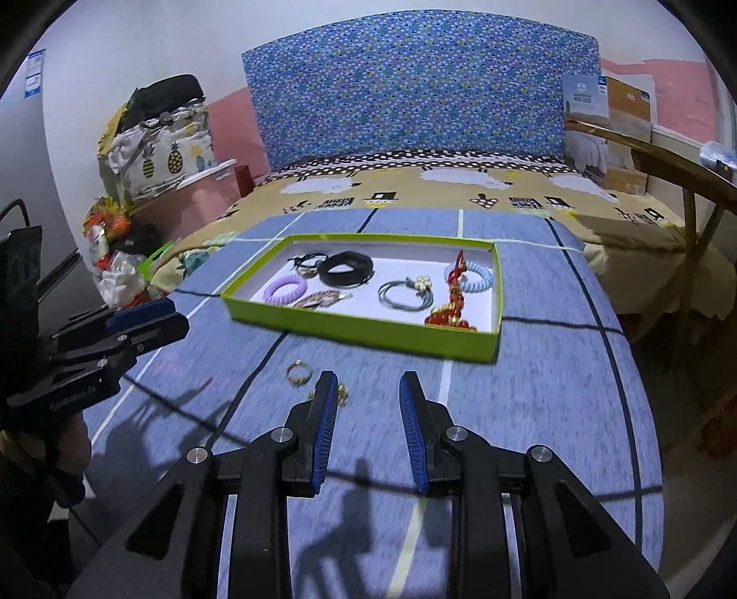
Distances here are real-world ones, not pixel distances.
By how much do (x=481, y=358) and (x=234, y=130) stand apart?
1.809m

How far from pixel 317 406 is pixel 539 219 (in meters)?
0.483

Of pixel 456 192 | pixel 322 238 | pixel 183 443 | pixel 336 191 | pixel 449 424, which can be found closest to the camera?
pixel 449 424

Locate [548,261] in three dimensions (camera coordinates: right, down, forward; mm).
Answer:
(234, -62, 308)

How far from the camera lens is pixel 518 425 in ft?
0.532

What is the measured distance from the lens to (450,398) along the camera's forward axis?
0.191m

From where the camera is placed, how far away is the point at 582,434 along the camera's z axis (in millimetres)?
142

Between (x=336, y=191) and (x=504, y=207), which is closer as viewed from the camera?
(x=504, y=207)

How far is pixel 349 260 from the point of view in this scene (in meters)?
0.347

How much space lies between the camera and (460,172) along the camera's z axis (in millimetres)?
986

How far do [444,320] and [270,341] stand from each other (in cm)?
16.4

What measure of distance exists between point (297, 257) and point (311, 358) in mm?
205

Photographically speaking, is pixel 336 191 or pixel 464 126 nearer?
pixel 336 191

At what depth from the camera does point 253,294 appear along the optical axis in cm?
33.3

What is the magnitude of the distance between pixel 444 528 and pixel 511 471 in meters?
0.096

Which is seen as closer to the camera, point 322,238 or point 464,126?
point 322,238

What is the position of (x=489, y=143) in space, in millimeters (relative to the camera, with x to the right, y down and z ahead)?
(627, -845, 1174)

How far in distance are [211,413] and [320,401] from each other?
162 millimetres

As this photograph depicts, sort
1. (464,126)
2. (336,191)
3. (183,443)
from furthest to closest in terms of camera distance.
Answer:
1. (464,126)
2. (336,191)
3. (183,443)

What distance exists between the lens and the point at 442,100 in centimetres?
108.7

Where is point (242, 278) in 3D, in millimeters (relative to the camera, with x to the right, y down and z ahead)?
(-148, -36, 315)

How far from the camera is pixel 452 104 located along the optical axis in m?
1.091

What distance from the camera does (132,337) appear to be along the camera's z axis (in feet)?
0.429
